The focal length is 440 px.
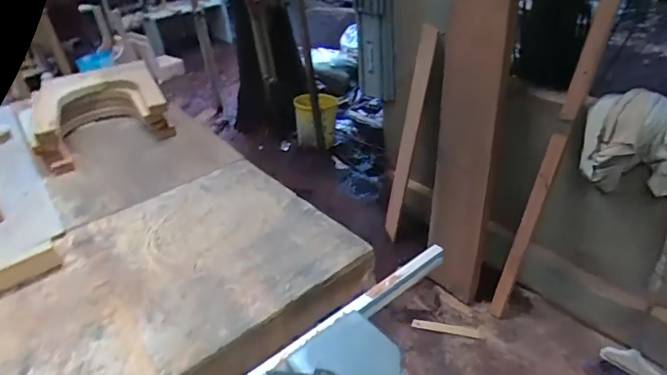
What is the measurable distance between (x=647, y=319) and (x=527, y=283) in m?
0.443

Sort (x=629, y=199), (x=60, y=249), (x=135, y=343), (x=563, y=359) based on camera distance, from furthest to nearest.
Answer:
(x=563, y=359)
(x=629, y=199)
(x=60, y=249)
(x=135, y=343)

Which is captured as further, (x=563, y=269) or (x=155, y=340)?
(x=563, y=269)

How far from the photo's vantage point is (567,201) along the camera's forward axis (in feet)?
5.255

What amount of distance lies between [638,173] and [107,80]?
1954mm

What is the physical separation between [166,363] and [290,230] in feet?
1.270

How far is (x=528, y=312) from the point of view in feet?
6.104

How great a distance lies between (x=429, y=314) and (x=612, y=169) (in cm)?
92.2

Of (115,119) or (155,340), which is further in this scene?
(115,119)

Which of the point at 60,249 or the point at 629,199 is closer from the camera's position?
the point at 60,249

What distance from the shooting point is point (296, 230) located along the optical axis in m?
1.028

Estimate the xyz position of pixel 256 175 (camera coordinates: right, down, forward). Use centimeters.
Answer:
(-22.4, -3.5, 126.2)

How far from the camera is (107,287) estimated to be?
95.3 cm

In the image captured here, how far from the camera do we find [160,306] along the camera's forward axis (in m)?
0.862

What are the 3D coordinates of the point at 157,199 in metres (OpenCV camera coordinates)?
(-0.479, 0.033, 1.185)

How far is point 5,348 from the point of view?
834mm

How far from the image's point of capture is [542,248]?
178.0 centimetres

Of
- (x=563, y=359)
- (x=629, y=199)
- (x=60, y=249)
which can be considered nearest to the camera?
(x=60, y=249)

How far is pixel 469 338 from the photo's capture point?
1.807 meters

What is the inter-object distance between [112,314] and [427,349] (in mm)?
1302

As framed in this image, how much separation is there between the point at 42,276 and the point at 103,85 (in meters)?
0.974

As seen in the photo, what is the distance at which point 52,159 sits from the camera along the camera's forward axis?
142.6cm

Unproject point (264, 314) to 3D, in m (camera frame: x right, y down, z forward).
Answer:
(-0.129, 0.236, 0.811)
